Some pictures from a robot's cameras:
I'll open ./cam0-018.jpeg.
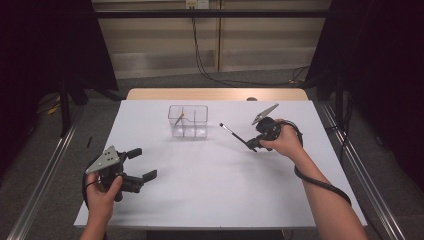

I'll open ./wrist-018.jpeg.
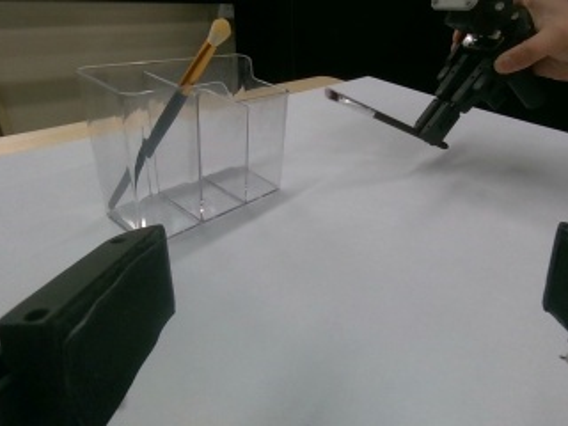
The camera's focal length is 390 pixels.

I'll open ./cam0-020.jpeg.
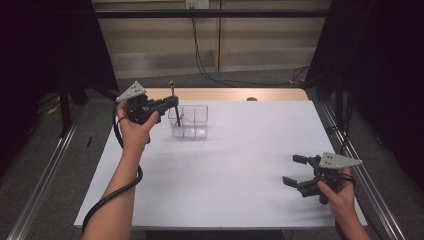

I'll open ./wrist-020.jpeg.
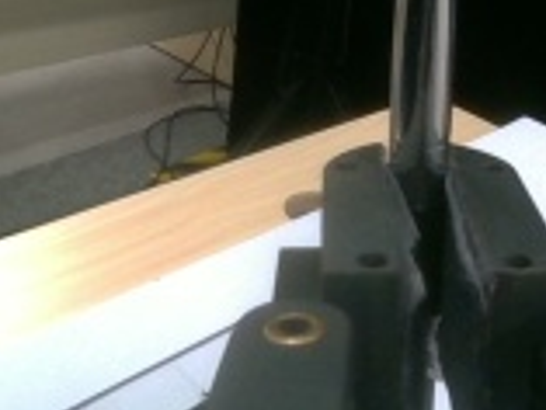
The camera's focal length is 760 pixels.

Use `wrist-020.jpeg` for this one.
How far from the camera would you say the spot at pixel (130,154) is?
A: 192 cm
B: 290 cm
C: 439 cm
A: 192 cm

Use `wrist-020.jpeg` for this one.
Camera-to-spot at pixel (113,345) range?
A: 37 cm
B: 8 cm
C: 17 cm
A: 37 cm

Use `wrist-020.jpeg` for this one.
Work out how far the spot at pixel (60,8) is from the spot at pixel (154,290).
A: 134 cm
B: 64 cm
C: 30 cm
A: 134 cm

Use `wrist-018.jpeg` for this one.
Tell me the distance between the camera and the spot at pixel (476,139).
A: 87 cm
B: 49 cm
B: 49 cm

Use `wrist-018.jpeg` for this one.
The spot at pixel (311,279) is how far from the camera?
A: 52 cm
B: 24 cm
B: 24 cm

